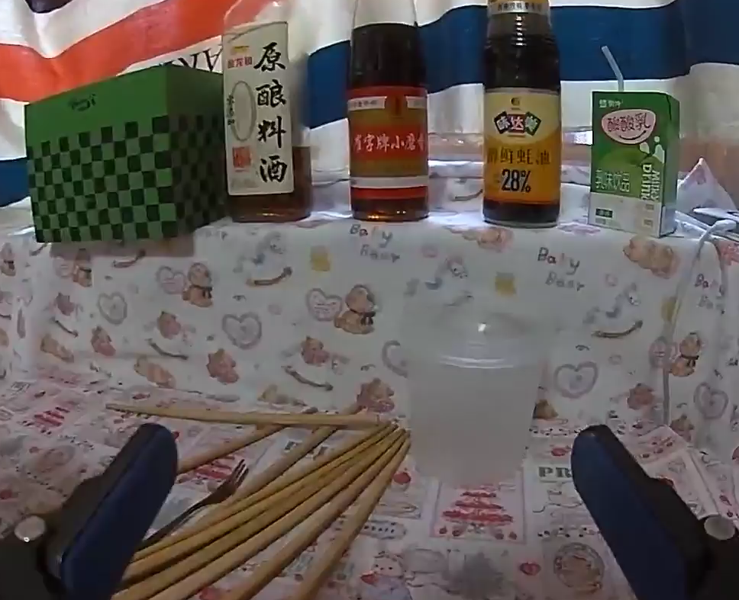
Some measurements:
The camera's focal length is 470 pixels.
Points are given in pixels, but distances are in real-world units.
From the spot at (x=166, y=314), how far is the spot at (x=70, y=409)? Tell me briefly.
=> roughly 5.1 in
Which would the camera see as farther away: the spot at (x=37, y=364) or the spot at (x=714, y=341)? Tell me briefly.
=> My answer is the spot at (x=37, y=364).
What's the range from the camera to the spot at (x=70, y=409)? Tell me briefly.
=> Around 13.7 in.
